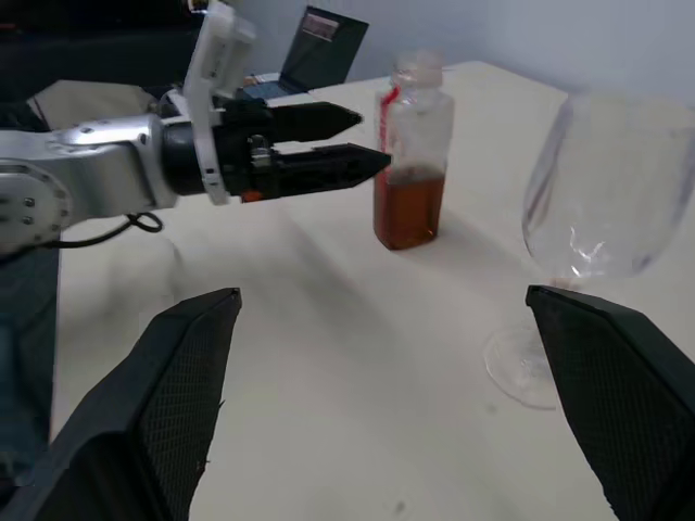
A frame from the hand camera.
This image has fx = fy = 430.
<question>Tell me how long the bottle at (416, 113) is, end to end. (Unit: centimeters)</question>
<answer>15.6 cm</answer>
